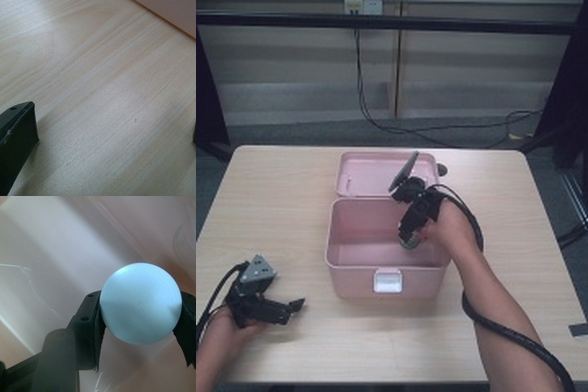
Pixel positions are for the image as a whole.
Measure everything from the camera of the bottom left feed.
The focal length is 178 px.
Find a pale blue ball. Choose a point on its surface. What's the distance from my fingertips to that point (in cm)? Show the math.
Where the fingertips would meet: pixel (136, 304), depth: about 11.2 cm
Pale blue ball: pixel (139, 303), depth: about 8.1 cm
Ahead = object depth - fingertip depth = 8.1 - 11.2 = -3.1 cm
Right of the fingertips: about -0.1 cm
Down from the fingertips: about -0.2 cm
Distance = sqrt(ahead^2 + right^2 + down^2) = sqrt((-3.1)^2 + (-0.1)^2 + (-0.2)^2) = 3.1 cm
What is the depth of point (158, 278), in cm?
8.2
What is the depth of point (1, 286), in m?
0.173
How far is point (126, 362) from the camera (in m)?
0.176
